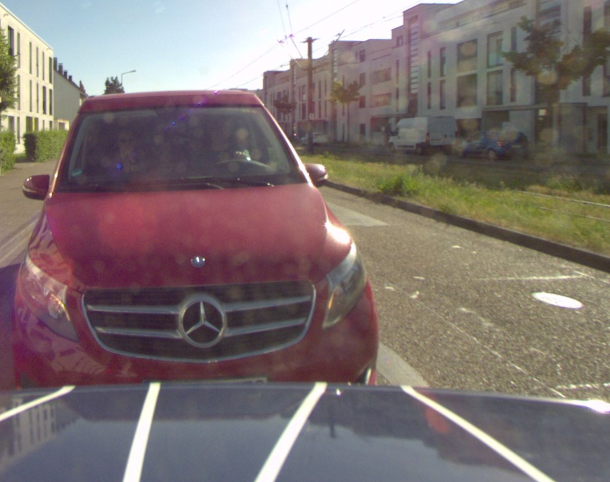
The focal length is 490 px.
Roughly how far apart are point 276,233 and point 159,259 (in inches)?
27.1

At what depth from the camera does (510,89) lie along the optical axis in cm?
3882

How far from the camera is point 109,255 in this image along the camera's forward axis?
7.65 ft

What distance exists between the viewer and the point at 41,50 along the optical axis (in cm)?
3266

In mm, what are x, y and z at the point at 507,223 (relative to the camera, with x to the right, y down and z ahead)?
(2665, -348, 8253)

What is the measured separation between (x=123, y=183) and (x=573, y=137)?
3197cm

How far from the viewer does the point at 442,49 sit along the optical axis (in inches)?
1785

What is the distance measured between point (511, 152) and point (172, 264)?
2851 centimetres

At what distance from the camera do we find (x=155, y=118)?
3458 mm

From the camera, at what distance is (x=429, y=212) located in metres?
9.65

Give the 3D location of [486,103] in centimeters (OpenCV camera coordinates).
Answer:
(1278, -1058, 4118)

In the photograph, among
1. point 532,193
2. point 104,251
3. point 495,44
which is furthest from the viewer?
point 495,44

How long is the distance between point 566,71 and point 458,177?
11783 mm

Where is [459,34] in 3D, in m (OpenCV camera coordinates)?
(11.93, -16.93, 43.00)

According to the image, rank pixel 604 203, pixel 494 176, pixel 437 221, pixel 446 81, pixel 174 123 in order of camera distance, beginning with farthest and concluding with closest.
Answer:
pixel 446 81, pixel 494 176, pixel 604 203, pixel 437 221, pixel 174 123

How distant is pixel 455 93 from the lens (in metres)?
44.4

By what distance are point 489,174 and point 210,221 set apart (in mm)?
17986

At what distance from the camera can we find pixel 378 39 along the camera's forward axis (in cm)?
6007

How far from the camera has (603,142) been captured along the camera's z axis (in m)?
34.9

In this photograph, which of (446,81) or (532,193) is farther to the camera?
(446,81)

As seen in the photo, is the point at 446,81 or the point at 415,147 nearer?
the point at 415,147

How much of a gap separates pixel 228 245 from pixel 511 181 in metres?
15.6

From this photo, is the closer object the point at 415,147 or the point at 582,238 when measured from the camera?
the point at 582,238
